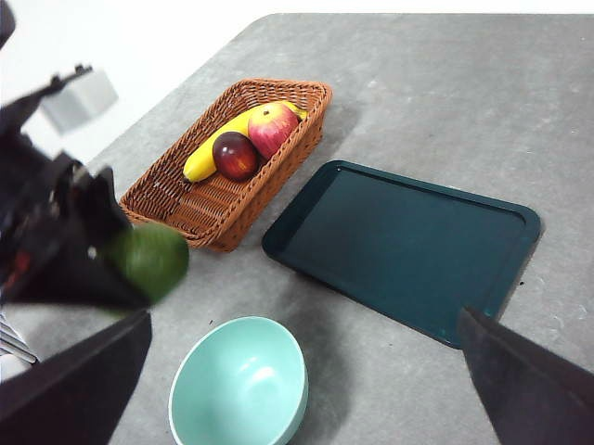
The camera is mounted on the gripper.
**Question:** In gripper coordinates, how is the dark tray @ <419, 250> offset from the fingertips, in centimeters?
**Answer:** Move the gripper 11.7 cm to the right, 11.0 cm down and 28.1 cm forward.

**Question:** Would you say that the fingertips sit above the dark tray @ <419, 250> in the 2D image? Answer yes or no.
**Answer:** No.

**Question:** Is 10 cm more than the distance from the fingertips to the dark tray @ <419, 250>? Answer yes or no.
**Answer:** No

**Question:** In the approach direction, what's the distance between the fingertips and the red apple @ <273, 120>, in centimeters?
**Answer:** Close to 44.4 cm.

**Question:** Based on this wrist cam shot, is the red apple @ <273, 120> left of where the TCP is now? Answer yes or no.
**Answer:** Yes

